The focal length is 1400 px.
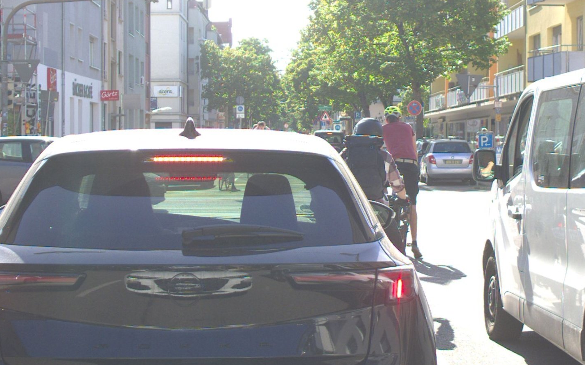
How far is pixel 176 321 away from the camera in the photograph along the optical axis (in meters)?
4.36

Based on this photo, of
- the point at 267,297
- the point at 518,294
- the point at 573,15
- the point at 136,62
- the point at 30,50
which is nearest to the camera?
the point at 267,297

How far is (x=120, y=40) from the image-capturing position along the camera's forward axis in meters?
66.2

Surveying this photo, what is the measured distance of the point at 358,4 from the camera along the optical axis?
54.9 meters

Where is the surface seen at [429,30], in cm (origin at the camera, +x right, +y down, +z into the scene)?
(539, -598, 5522)

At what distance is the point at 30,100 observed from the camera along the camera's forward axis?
146 feet

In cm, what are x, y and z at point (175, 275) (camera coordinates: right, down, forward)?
(-38, 30, 455)

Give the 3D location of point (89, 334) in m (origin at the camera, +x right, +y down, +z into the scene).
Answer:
(-0.67, 0.50, 4.62)

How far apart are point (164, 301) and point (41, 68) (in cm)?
3606

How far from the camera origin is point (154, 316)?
4.50m

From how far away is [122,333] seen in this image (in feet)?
15.0

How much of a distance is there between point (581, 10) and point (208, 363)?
4757 cm

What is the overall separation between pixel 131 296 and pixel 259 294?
0.42 m

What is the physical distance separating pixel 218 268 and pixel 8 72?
4204 cm

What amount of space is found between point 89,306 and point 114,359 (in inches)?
8.4

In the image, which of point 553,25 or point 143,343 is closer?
point 143,343

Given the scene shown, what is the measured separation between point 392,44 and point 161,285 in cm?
5624

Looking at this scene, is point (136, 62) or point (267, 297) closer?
point (267, 297)

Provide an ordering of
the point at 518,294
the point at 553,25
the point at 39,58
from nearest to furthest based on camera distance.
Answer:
the point at 518,294
the point at 39,58
the point at 553,25

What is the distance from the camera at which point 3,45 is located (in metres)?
45.5

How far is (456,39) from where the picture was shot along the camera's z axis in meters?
53.5

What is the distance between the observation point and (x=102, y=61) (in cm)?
5870

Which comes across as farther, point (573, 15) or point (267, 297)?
point (573, 15)
